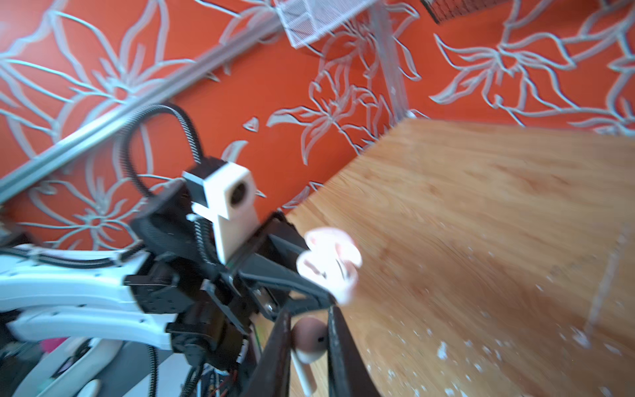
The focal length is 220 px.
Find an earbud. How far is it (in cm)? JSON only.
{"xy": [309, 338], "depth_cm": 8.8}
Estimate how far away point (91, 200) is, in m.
0.507
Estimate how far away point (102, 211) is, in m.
0.522
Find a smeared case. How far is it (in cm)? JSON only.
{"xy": [330, 265], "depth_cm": 16.6}
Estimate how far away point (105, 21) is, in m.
0.431
